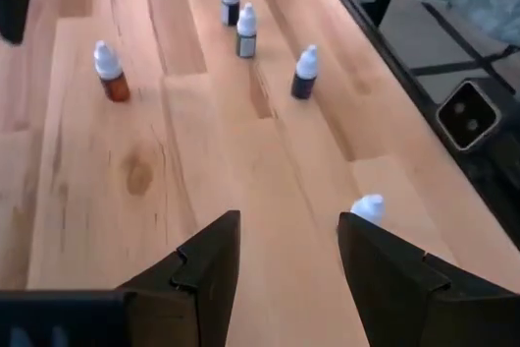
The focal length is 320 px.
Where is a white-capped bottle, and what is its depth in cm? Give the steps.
Pixel: (367, 206)
Endpoints: (358, 199), (384, 212)
Span in pixels = sqrt((384 - 358)^2 + (212 - 199)^2) = 29 px
Physical span: about 1.6 cm
Distance = focal length * physical span / span in pixels = 320 * 1.6 / 29 = 17.7 cm
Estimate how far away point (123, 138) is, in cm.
24.2
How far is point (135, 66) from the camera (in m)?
0.287
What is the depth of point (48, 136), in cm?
23.5
